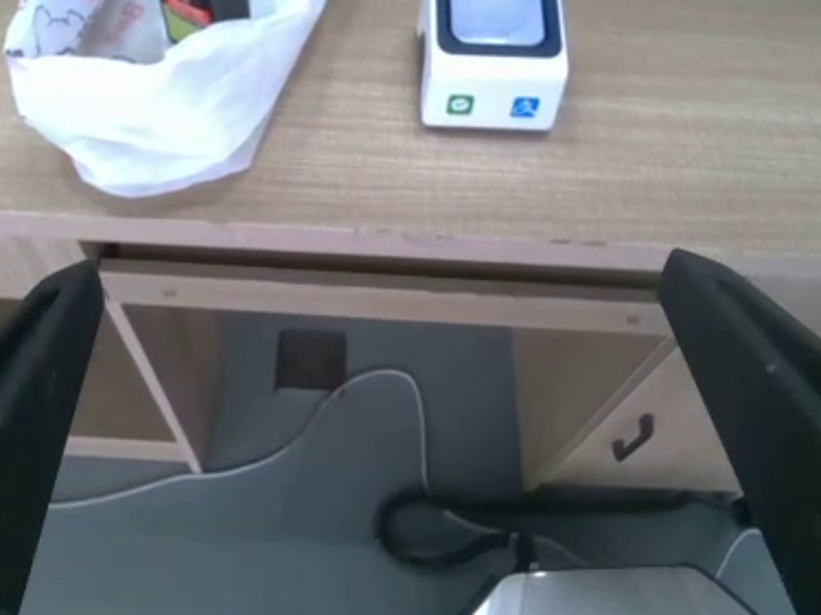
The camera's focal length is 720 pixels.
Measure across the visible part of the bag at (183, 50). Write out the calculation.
Real span ≈ 19.5 cm
Edges: (5, 50), (301, 50)
Span in the image = 301 - 5 = 296 px
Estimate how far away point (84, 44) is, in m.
0.525
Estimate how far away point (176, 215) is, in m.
0.484
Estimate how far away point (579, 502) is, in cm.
111.4
